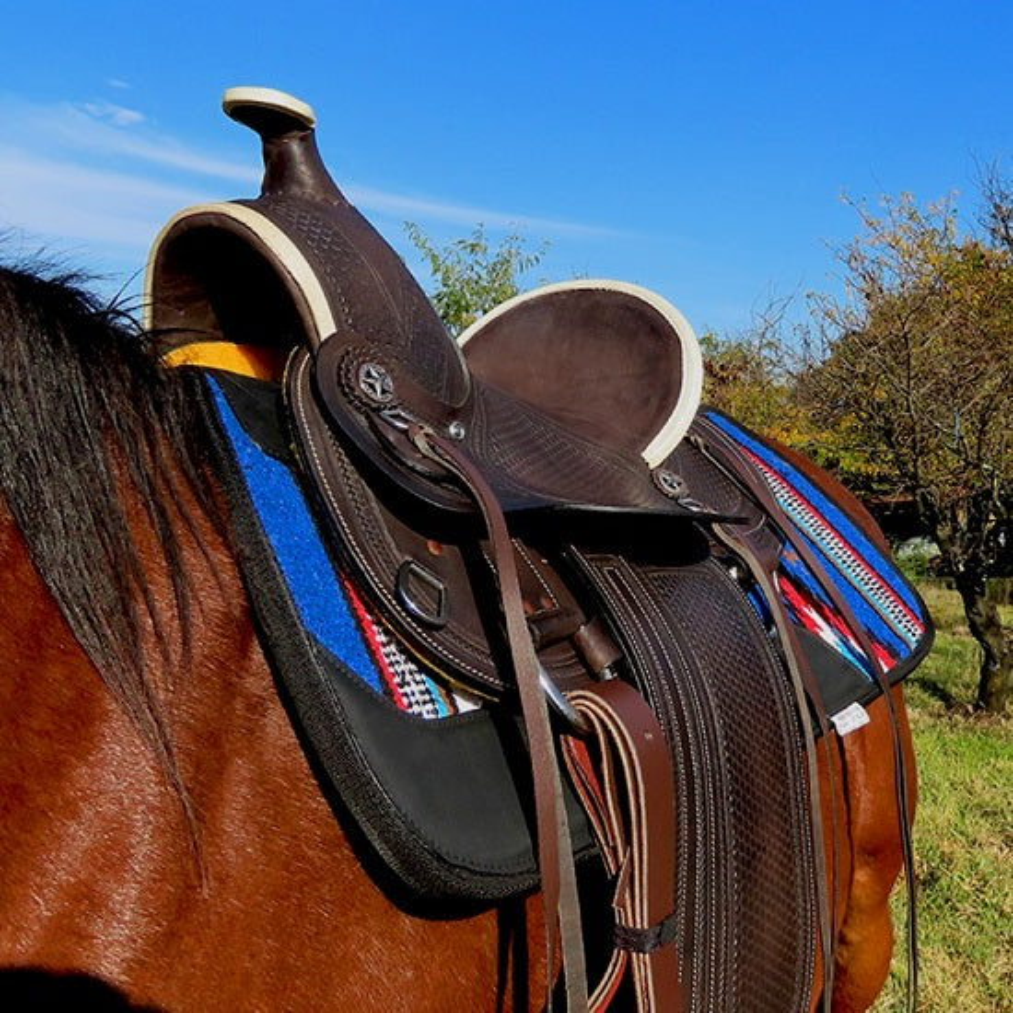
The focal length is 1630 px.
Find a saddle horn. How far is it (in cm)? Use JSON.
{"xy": [284, 142], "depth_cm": 145.1}
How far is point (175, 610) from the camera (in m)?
1.20
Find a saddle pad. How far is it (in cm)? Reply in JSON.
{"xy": [372, 689], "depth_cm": 123.6}
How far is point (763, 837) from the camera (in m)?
1.49
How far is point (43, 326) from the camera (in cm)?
119.8
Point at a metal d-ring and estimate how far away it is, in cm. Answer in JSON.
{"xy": [417, 606], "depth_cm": 125.7}
